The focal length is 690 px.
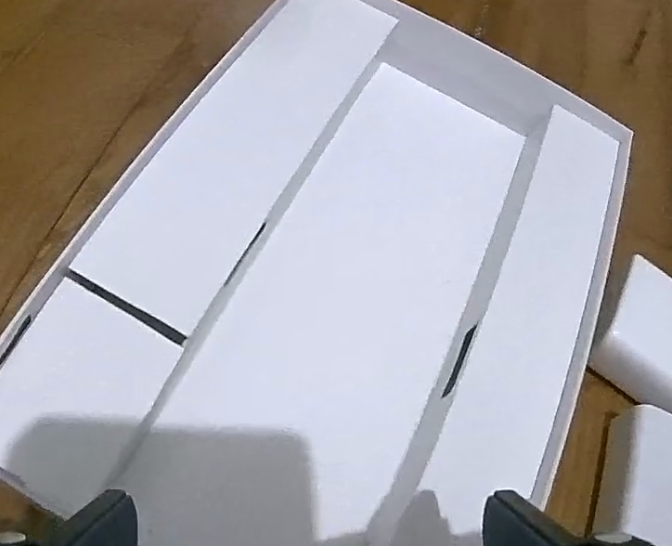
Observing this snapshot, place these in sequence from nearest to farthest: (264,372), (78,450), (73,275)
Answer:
(78,450), (73,275), (264,372)

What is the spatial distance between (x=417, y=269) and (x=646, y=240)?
13.3cm

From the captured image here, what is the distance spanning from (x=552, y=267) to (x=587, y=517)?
0.316ft

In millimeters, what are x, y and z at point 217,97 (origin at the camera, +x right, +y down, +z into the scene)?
(-44, -68, 257)

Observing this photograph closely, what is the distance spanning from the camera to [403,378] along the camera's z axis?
0.25 m

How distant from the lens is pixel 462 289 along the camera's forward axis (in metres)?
0.28

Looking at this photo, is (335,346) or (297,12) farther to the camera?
(297,12)

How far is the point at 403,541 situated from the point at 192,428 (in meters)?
0.08

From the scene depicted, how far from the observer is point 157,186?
0.23 m

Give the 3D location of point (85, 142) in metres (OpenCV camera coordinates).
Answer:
(-0.101, -0.055, 0.268)

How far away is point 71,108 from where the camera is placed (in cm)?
27.4

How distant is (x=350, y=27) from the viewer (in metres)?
0.30

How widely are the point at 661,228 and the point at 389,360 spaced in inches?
7.00

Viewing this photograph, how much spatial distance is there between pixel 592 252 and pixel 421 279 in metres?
0.07

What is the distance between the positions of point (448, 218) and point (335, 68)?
0.257 ft

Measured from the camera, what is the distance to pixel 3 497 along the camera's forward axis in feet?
0.64

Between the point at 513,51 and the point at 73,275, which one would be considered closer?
the point at 73,275

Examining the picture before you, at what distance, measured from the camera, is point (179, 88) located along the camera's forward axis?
29.2cm

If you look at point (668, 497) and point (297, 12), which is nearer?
point (668, 497)

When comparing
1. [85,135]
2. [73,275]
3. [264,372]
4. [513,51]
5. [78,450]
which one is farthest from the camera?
[513,51]

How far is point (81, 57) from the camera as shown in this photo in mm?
290

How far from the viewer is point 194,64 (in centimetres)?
30.2

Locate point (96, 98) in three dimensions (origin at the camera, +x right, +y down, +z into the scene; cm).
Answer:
(-10.1, -7.6, 27.9)
